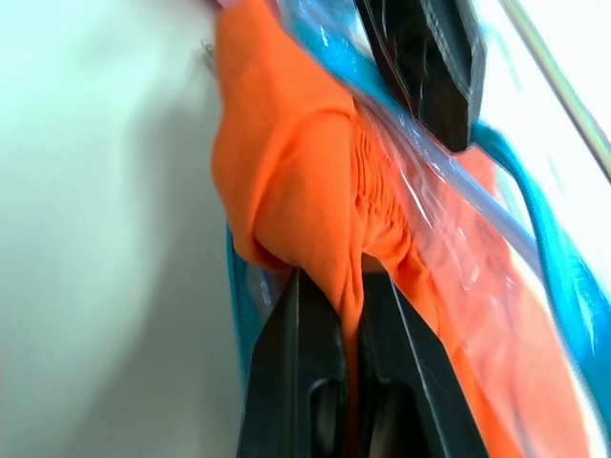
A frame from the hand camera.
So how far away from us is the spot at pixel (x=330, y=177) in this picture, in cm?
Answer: 7.6
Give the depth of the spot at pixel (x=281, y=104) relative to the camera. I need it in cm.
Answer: 8.5
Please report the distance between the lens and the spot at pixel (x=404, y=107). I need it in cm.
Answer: 10.4
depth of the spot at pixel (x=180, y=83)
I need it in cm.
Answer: 15.6
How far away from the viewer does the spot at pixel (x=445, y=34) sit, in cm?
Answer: 9.5
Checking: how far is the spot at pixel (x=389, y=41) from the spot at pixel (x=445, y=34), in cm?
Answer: 1.4
